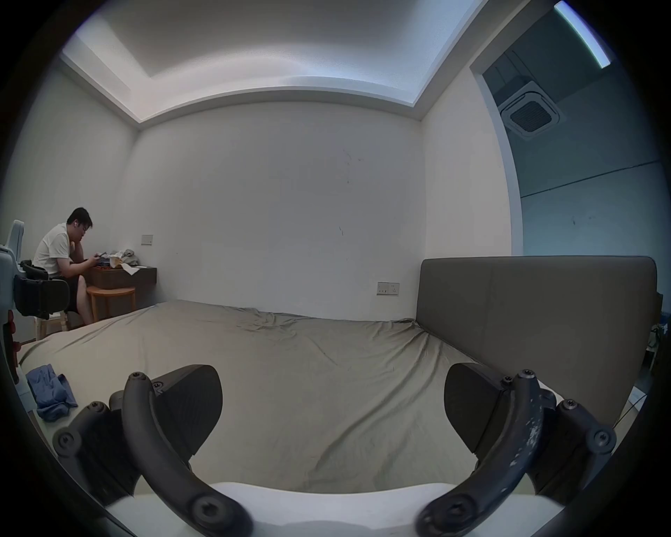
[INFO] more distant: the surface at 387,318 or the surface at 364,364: the surface at 387,318
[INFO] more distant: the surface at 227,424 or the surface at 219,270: the surface at 219,270
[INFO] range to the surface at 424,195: 1.47 m
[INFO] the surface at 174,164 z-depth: 1.27 m
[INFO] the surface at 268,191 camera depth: 1.37 m
